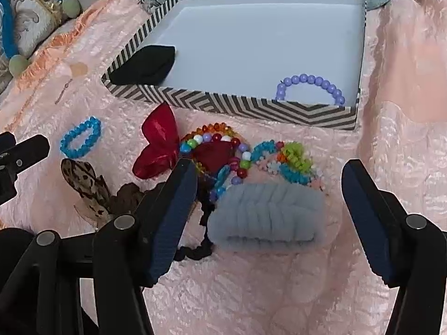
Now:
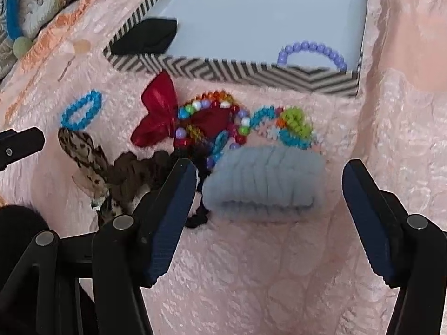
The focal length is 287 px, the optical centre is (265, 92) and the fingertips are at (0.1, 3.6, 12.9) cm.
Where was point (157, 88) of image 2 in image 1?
[158, 119]
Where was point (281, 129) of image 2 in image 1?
[281, 164]
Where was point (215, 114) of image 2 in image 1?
[216, 148]
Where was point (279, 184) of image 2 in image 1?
[282, 220]
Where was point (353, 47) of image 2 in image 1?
[351, 80]
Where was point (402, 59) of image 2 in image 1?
[398, 92]
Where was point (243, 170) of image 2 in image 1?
[246, 205]
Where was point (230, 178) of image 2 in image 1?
[234, 213]
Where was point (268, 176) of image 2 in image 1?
[271, 212]
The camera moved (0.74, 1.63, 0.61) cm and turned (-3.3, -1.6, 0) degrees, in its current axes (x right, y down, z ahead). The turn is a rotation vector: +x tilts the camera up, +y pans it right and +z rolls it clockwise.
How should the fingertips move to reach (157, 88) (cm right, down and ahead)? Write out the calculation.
Match in image 1: (158, 119)
Lens distortion: too large to triangulate
Depth by eye ≈ 27.3 cm
Right of the camera ≈ -10.7 cm
Down from the camera ≈ -0.4 cm
From the fingertips = (right, down, depth) - fingertips = (-10.7, -0.4, 27.3) - (0.1, 3.6, 12.9) = (-10.8, -4.0, 14.4) cm
Between the fingers? no
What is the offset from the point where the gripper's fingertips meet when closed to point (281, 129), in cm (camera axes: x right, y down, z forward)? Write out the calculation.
Match in image 1: (281, 164)
Lens distortion: small
Corrected for the turn = (281, 164) rotated by (3.3, 1.6, 0) degrees = (289, 147)
Shift in y = 147 - 129 = 18 px
Pixels from centre = 147 - 92 = 55 px
Depth = (focal length × move down - pixels from centre × move ahead) / shift = (287 × 1.63 - 55 × 0.61) / 18 = (467.81 - 33.55) / 18 = 434.26 / 18 = 24.1 cm
Right of the camera = (x - centre x) × depth / focal length = (281 - 265) × 24.1 / 287 = 1.3 cm
Down from the camera = (y - centre y) × depth / focal length = (129 - 92) × 24.1 / 287 = 3.1 cm
From the fingertips = (right, down, depth) - fingertips = (1.3, 3.1, 24.1) - (0.1, 3.6, 12.9) = (1.2, -0.5, 11.2) cm
Between the fingers? no
